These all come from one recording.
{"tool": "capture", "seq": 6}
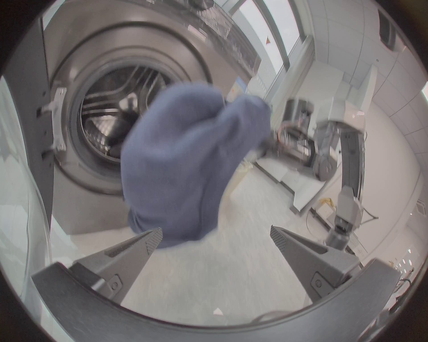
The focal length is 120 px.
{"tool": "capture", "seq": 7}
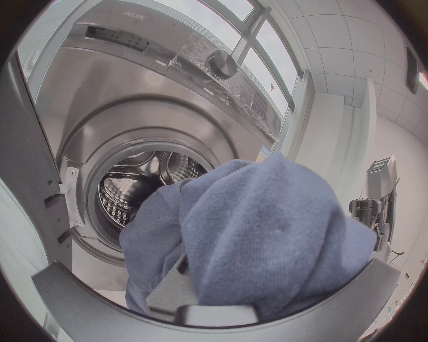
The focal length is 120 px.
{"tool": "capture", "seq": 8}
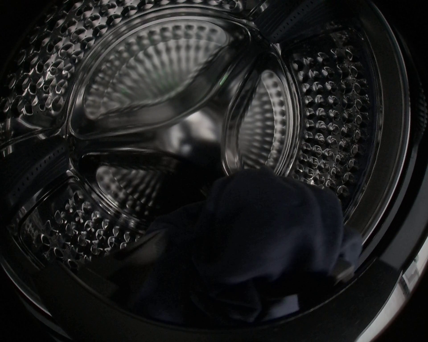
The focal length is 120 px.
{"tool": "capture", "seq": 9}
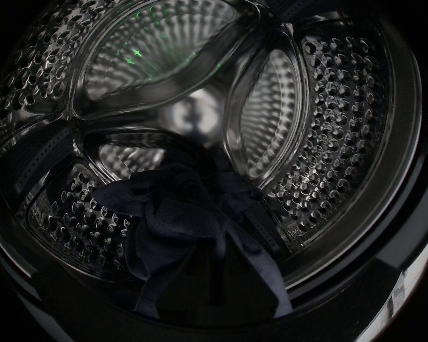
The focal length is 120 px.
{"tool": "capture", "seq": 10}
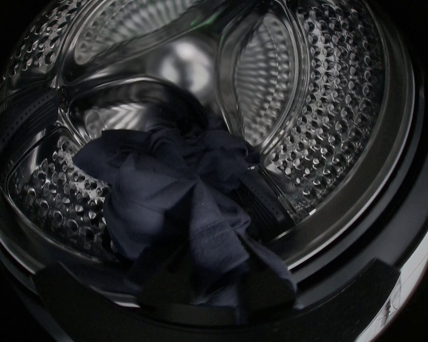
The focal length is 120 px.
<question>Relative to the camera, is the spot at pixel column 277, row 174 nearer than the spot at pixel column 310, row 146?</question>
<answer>No</answer>
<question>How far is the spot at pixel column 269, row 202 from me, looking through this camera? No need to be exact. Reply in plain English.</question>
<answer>The spot at pixel column 269, row 202 appears at a camera distance of 175 mm.</answer>
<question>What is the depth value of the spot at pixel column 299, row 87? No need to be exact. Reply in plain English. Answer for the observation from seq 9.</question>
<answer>The depth of the spot at pixel column 299, row 87 is 193 mm.</answer>
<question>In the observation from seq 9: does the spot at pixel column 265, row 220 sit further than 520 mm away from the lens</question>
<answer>No</answer>
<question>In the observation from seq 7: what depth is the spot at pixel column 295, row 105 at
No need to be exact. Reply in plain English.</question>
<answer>The camera's distance to the spot at pixel column 295, row 105 comes out to 1625 mm.</answer>
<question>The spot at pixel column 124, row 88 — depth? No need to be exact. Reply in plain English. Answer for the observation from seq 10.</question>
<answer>The depth of the spot at pixel column 124, row 88 is 119 mm.</answer>
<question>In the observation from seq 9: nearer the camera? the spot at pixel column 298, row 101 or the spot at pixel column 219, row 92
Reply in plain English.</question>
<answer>Of the spot at pixel column 219, row 92 and the spot at pixel column 298, row 101, the one nearer the lens is the spot at pixel column 219, row 92.</answer>
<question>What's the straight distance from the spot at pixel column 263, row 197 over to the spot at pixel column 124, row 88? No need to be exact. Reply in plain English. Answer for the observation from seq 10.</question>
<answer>As the crow flies, the spot at pixel column 263, row 197 to the spot at pixel column 124, row 88 is 276 mm.</answer>
